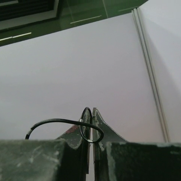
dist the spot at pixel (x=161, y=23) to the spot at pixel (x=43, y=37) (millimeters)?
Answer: Somewhere around 598 millimeters.
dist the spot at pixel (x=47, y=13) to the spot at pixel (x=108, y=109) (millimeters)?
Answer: Somewhere around 2352 millimeters.
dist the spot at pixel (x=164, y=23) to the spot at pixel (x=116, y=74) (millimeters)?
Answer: Somewhere around 348 millimeters.
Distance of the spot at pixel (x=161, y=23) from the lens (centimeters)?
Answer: Maybe 73.3 centimeters.
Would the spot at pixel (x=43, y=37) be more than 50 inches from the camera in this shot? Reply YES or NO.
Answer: NO
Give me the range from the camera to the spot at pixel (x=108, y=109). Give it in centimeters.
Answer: It's about 85.9 centimeters away.
